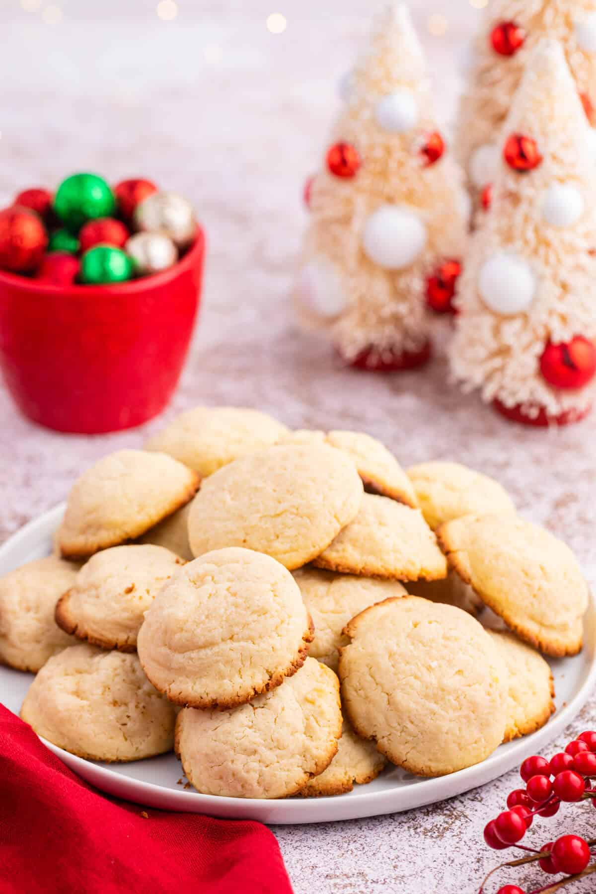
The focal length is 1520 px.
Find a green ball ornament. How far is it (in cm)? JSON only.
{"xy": [83, 200], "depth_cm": 65.9}
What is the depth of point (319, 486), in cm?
51.1
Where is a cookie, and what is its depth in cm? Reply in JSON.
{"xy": [423, 684], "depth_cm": 48.4}
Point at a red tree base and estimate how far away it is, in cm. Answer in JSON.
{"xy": [541, 416], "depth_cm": 68.7}
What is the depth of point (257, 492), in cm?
51.4
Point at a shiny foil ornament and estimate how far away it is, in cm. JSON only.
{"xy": [167, 217], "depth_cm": 66.2}
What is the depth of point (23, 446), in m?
0.673
